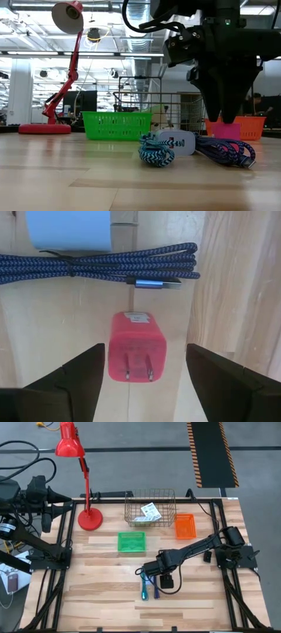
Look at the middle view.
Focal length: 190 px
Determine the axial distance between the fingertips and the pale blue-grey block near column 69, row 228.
1.3 cm

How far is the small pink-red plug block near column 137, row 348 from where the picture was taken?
10.9 cm

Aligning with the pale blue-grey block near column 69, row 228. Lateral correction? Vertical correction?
4.1 cm left and 6.5 cm up

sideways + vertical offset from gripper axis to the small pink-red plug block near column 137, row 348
0.5 cm left and 0.0 cm up

